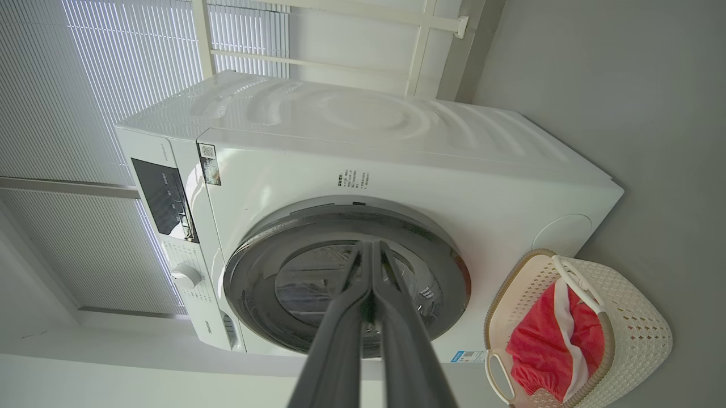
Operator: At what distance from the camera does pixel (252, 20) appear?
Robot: 106 centimetres
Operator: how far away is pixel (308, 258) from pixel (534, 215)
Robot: 39 centimetres
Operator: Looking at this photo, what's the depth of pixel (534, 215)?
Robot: 46 centimetres
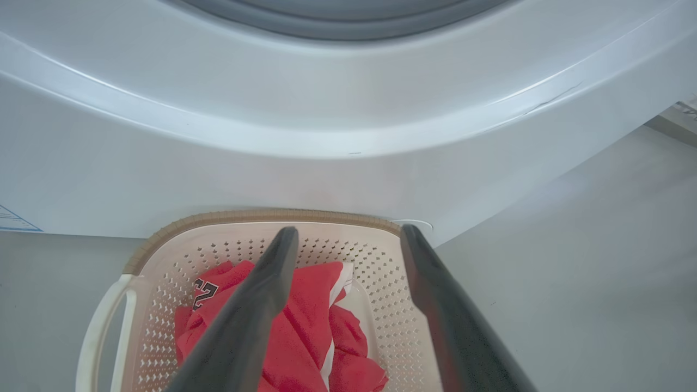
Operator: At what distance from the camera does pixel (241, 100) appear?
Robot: 17 centimetres
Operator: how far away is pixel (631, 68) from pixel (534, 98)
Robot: 5 centimetres
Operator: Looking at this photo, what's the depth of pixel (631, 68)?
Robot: 15 centimetres
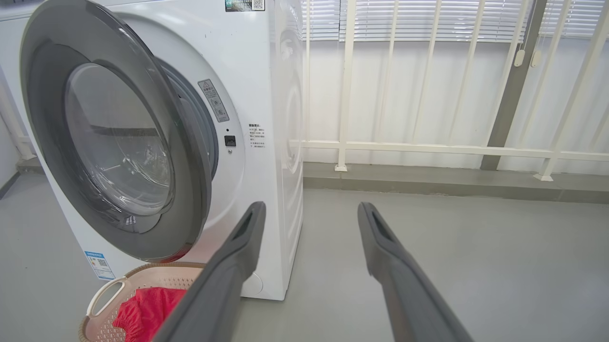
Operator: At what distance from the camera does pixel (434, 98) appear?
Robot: 122 centimetres
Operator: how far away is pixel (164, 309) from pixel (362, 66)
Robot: 127 centimetres
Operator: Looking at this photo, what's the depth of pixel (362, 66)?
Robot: 122 centimetres
